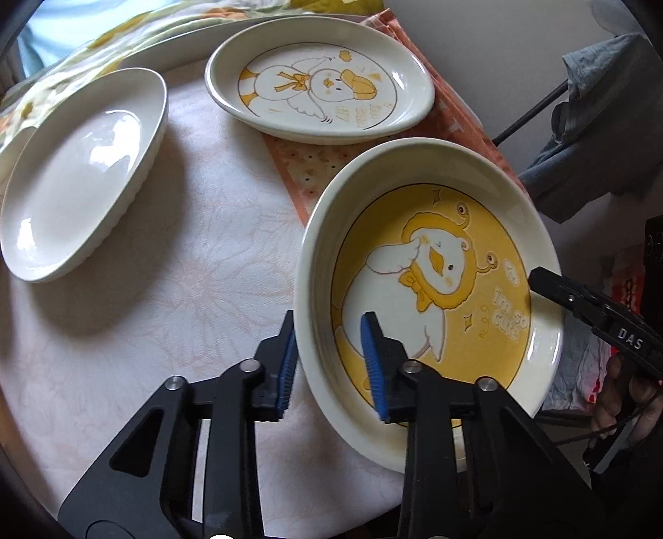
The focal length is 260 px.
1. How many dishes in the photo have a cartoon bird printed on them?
Two dishes
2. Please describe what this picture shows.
A black gripper with two jaws reaches over a table covered with a pale patterned cloth, on which there are several pale dishes, some decorated with cartoon birds, while part of a person's hand is visible at the right.
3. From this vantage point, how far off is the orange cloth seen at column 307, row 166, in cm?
15.5 cm
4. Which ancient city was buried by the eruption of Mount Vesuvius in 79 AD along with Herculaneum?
Pompeii
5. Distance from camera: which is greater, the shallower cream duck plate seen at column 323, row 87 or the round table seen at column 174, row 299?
the shallower cream duck plate
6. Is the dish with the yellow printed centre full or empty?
Empty
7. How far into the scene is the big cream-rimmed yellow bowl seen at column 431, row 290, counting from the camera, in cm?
14.0 cm
